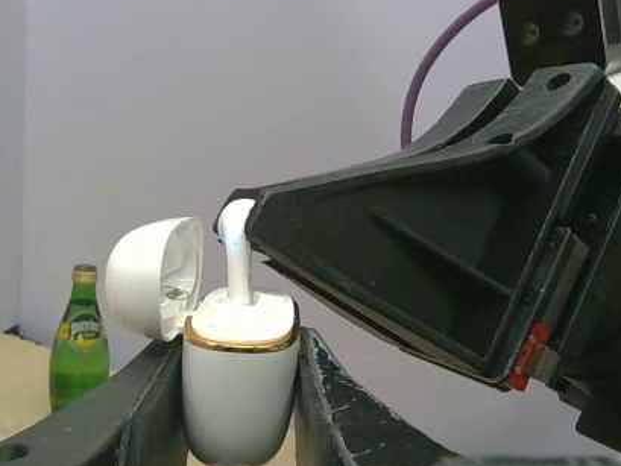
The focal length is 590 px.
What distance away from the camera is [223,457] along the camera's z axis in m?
0.110

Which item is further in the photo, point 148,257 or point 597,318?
point 597,318

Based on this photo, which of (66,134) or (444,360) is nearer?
(444,360)

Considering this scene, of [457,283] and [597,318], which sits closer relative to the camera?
[457,283]

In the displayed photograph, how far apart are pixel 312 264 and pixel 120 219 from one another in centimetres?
71.8

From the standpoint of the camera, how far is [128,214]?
0.815 metres

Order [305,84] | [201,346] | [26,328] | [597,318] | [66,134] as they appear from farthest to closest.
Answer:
[26,328] → [66,134] → [305,84] → [597,318] → [201,346]

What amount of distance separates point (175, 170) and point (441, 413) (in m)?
0.460

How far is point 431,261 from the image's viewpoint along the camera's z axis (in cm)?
17.3

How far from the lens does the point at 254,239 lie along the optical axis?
146 mm

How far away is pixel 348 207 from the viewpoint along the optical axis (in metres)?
0.159

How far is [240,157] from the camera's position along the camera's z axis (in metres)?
0.748

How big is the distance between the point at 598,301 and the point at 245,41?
615 millimetres

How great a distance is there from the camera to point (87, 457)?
0.220ft

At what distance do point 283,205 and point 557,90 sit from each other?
9.7 cm

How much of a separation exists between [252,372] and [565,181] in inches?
4.65

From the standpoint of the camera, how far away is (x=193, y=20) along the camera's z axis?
0.730 m

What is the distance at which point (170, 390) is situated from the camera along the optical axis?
105 millimetres

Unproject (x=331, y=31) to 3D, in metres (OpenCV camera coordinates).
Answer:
(0.023, -0.230, 0.683)

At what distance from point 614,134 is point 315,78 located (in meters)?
0.543

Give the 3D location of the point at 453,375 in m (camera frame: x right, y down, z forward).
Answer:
(0.172, 0.173, 0.722)

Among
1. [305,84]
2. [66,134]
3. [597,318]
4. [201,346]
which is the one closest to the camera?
[201,346]

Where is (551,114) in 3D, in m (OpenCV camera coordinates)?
(0.070, -0.034, 0.176)
